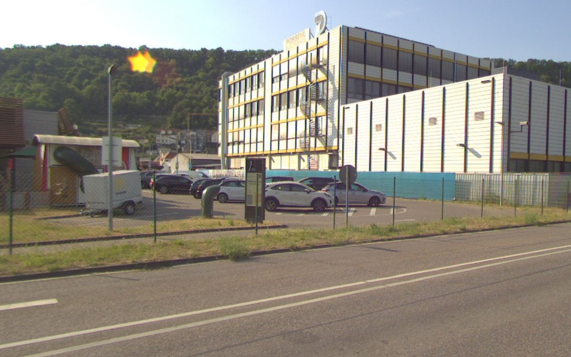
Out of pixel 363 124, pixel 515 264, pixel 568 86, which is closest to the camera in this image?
pixel 515 264

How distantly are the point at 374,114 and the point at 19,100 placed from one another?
29539 millimetres

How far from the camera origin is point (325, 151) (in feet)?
181

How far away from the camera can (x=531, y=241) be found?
37.4ft

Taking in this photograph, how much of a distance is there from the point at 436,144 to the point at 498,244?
95.6 ft

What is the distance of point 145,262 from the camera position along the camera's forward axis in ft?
28.4

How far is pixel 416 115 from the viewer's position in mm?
40839

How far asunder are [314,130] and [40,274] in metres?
47.7

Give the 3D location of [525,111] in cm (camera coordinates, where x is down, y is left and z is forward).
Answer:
(-498, -1832, 3368)

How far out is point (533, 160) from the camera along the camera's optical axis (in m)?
37.2

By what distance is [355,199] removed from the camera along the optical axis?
89.8 ft

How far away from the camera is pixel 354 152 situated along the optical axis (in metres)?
49.3

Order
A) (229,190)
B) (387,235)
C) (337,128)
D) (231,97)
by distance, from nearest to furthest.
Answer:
(387,235) → (229,190) → (337,128) → (231,97)

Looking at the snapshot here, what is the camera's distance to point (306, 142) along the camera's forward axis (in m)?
54.7

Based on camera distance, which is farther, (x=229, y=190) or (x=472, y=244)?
(x=229, y=190)

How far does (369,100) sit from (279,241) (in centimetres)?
3832

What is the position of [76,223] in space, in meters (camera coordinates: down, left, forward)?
(1.56, 7.47, 17.86)

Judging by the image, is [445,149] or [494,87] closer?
[494,87]

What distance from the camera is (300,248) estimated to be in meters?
10.4

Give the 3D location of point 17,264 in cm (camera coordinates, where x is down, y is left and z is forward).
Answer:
(132, 419, 791)

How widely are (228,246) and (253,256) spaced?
0.72 metres

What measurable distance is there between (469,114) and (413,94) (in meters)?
6.88

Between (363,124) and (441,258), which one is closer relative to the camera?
(441,258)
